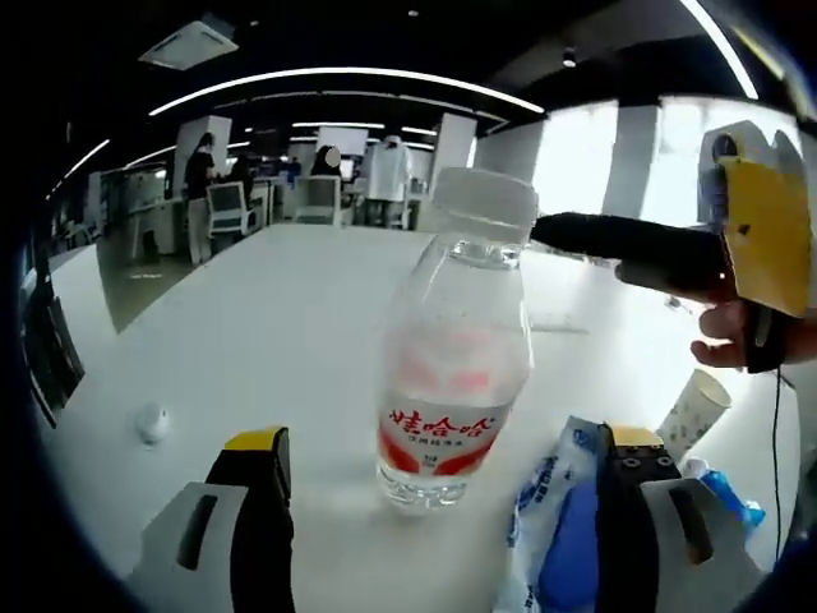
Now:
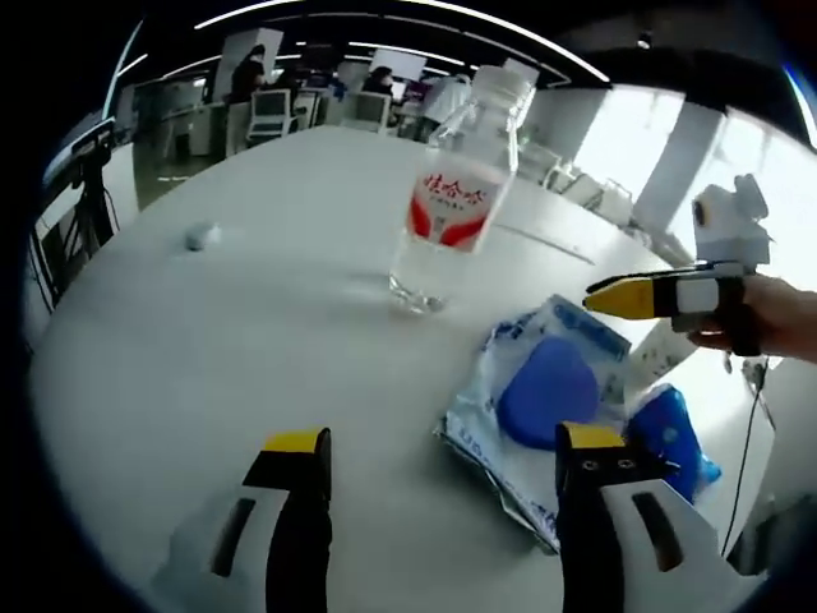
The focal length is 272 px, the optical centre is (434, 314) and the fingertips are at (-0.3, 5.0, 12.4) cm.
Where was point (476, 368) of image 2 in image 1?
[510, 572]
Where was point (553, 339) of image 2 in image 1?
[580, 479]
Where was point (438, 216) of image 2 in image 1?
[426, 455]
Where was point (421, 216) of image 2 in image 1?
[402, 457]
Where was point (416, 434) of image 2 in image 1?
out of view
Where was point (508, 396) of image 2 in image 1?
[547, 576]
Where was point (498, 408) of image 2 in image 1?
[539, 593]
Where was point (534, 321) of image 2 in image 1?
[557, 469]
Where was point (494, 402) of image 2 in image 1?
[534, 589]
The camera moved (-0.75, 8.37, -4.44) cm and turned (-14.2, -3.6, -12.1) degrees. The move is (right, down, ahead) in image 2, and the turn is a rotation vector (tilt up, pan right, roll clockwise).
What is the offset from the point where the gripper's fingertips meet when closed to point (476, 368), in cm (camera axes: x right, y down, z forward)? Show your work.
Match in image 1: (510, 572)
Lens distortion: too large to triangulate
Estimated depth ≈ 16.8 cm
Right of the camera = (x - centre x) · depth / focal length = (476 - 434) · 16.8 / 272 = 2.6 cm
Down from the camera = (y - centre y) · depth / focal length = (368 - 314) · 16.8 / 272 = 3.3 cm
From the fingertips = (right, down, depth) - fingertips = (2.6, 3.3, 16.8) - (-0.3, 5.0, 12.4) = (2.9, -1.7, 4.4) cm
Is that point where the fingertips would close? no
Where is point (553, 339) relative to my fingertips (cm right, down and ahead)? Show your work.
Match in image 1: (580, 479)
Lens distortion: too large to triangulate
Estimated depth ≈ 21.8 cm
Right of the camera ≈ 10.3 cm
Down from the camera ≈ 2.1 cm
From the fingertips = (right, down, depth) - fingertips = (10.3, 2.1, 21.8) - (-0.3, 5.0, 12.4) = (10.6, -2.9, 9.4) cm
Is that point where the fingertips would close? no
